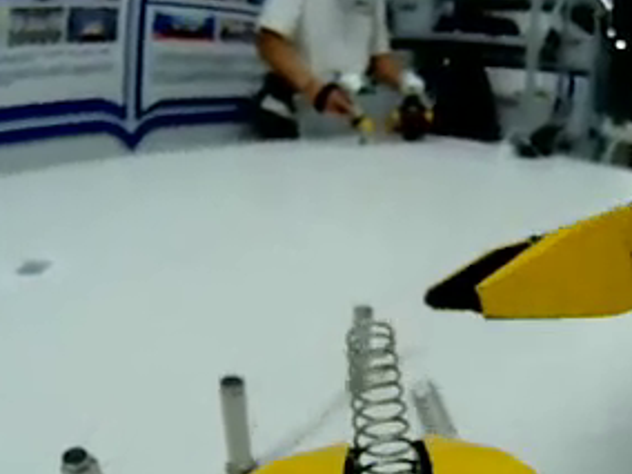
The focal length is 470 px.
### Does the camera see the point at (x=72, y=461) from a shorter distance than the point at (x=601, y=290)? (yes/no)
No.

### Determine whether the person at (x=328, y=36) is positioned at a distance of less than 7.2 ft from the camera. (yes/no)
Yes.

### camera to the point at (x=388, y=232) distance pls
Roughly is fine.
2 ft.

